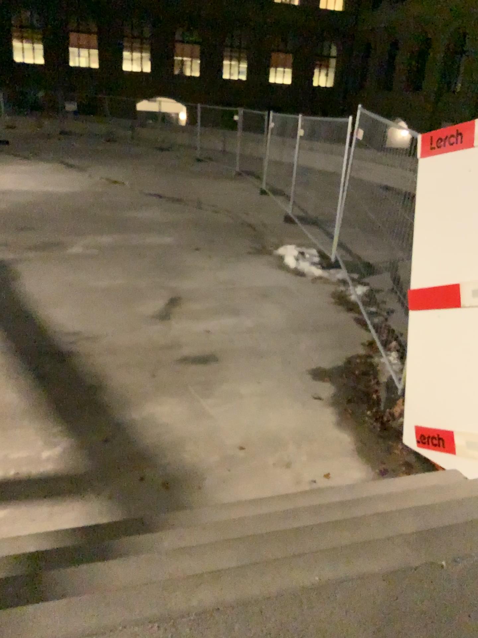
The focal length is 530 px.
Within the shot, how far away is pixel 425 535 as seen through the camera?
83.0 inches

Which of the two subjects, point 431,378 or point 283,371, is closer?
point 431,378

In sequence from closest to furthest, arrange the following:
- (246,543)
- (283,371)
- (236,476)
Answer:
(246,543) → (236,476) → (283,371)

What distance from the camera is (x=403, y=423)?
367 cm

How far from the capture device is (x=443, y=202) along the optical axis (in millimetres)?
3309

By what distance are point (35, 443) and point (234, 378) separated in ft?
5.49

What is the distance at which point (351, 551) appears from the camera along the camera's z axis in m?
2.04

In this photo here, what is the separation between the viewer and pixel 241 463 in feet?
11.5

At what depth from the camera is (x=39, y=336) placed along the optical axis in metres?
4.94

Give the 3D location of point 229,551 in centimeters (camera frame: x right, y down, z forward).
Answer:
(-4, 96, 214)

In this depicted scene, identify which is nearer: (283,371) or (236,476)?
(236,476)

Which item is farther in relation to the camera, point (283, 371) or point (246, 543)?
point (283, 371)

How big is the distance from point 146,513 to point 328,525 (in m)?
1.03

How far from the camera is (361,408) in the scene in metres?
4.19

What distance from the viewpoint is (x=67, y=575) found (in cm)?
209

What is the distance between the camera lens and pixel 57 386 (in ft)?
13.7

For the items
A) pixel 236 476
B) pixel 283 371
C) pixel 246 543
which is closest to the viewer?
pixel 246 543

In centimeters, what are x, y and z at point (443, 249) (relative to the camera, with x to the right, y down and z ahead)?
(129, -39, 336)

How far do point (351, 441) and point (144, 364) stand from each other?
6.11ft

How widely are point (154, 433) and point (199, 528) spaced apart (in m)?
1.32

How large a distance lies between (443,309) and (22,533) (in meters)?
2.72

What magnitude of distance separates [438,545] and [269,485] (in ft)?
4.60

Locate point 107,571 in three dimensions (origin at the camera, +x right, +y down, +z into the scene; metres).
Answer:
(-0.51, 1.02, 2.10)
